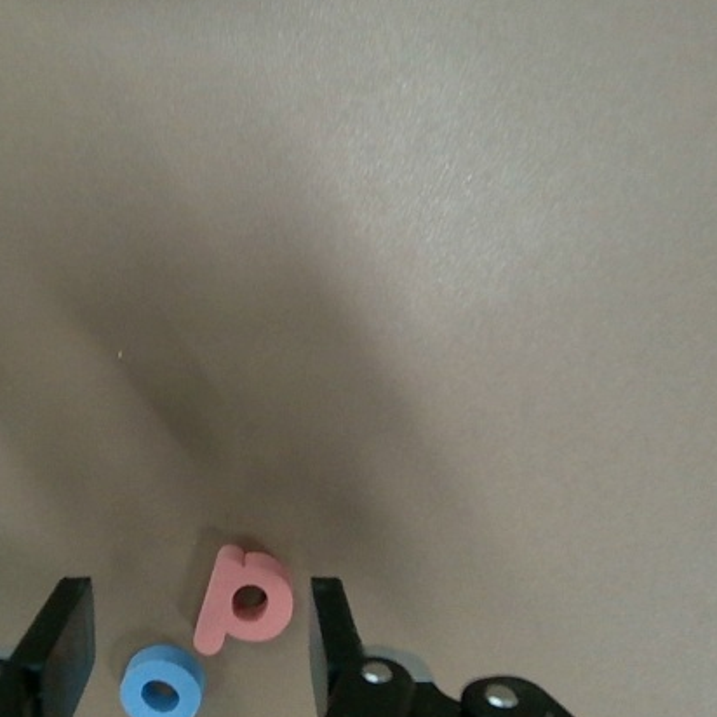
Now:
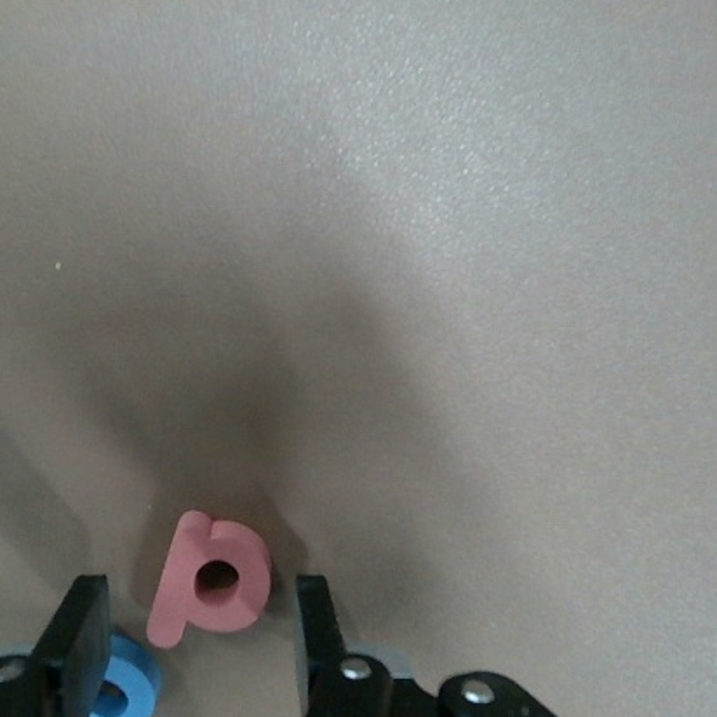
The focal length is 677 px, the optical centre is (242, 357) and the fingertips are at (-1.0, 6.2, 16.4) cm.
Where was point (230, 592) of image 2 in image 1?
[261, 610]
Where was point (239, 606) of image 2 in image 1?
[268, 621]
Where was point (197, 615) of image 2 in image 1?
[234, 628]
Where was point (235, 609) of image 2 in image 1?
[266, 624]
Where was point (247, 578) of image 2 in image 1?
[275, 599]
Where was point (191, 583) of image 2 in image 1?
[229, 603]
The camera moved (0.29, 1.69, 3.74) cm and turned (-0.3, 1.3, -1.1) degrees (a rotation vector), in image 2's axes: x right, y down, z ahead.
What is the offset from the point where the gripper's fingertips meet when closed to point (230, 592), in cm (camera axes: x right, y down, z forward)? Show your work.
In image 1: (261, 610)
Lens distortion: small
Without the rotation = (261, 610) rotated by (0.3, -1.3, 1.1) degrees = (241, 606)
Disparity in y = 606 - 592 = 14 px
Pixels from centre = 606 - 357 = 249 px
Depth = (focal length × move down - pixels from centre × move ahead) / disparity = (677 × 1.69 - 249 × 3.74) / 14 = (1144.13 - 931.26) / 14 = 212.87 / 14 = 15.2 cm
Right of the camera = (x - centre x) × depth / focal length = (230 - 242) × 15.2 / 677 = -0.3 cm
Down from the camera = (y - centre y) × depth / focal length = (592 - 357) × 15.2 / 677 = 5.3 cm
Offset = (right, down, depth) - fingertips = (-0.3, 5.3, 15.2) - (-1.0, 6.2, 16.4) = (0.7, -0.9, -1.2) cm
Would the fingertips close on that exact spot? maybe
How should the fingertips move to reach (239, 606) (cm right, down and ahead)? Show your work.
In image 1: (268, 621)
Lens distortion: small, but the parallax is too slight for a reliable depth
Depth by eye ≈ 15.5 cm
Right of the camera = (x - centre x) × depth / focal length = (239 - 242) × 15.5 / 677 = -0.1 cm
Down from the camera = (y - centre y) × depth / focal length = (606 - 357) × 15.5 / 677 = 5.7 cm
Offset = (right, down, depth) - fingertips = (-0.1, 5.7, 15.5) - (-1.0, 6.2, 16.4) = (0.9, -0.5, -0.9) cm
Would the fingertips close on that exact spot? yes
